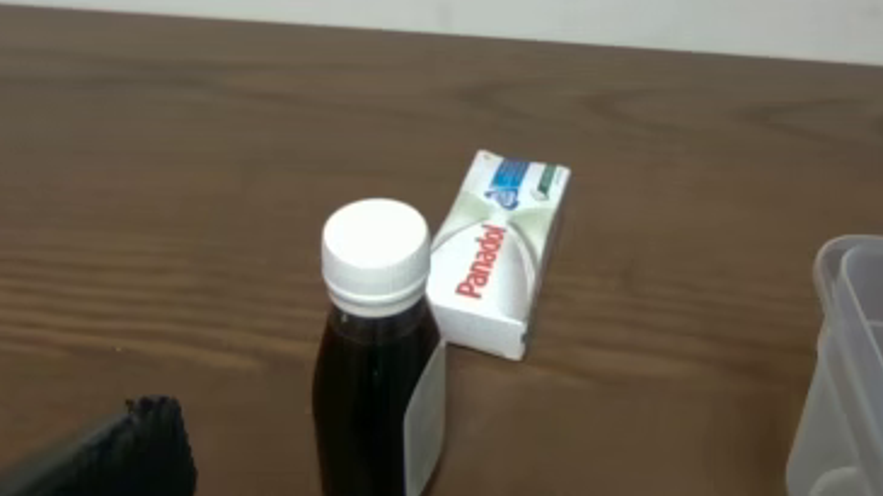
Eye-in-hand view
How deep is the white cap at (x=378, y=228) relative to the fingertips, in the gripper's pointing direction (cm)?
11.8 cm
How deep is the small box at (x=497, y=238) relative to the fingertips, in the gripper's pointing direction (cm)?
23.1 cm
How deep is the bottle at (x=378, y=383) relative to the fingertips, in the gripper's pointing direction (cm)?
10.2 cm
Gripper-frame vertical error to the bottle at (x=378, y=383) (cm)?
8.5 cm down
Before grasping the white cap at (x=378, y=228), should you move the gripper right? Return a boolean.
False
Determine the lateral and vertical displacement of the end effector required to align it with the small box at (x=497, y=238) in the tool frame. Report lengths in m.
0.021 m to the left, then 0.118 m down
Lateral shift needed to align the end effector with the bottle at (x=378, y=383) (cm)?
4.6 cm to the left
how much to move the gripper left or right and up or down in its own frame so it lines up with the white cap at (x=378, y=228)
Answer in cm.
4.6 cm to the left, then 4.4 cm down
